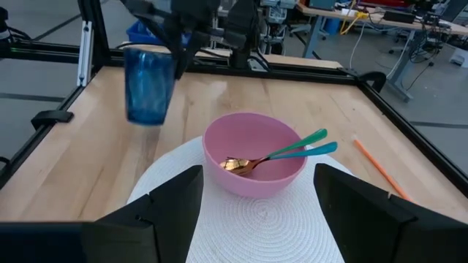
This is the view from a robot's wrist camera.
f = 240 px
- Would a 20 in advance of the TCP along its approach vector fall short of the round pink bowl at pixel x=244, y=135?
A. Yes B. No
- B. No
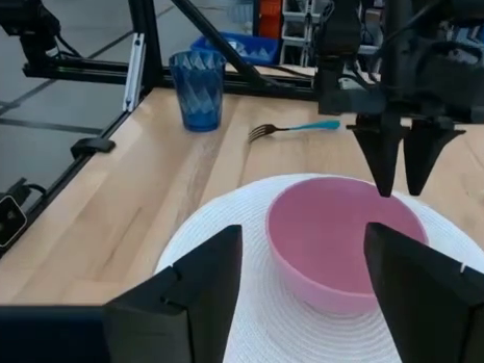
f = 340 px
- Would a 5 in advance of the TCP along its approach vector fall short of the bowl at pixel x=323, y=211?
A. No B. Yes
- B. Yes
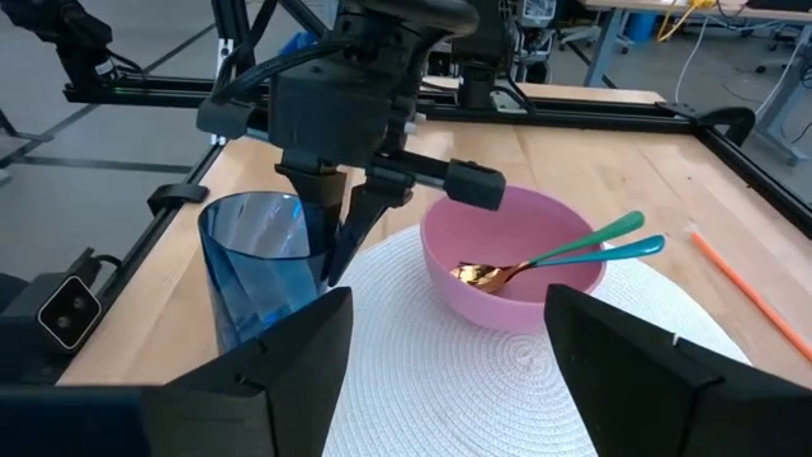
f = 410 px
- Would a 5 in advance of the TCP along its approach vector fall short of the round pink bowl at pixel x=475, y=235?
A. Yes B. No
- A. Yes
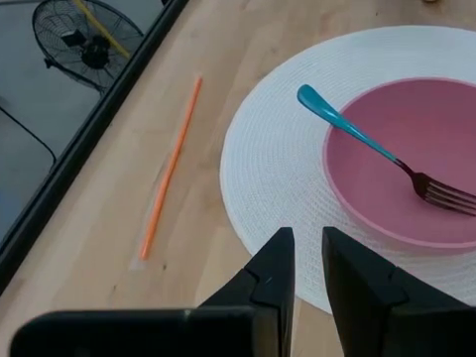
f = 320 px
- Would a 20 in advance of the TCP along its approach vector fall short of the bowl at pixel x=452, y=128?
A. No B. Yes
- A. No
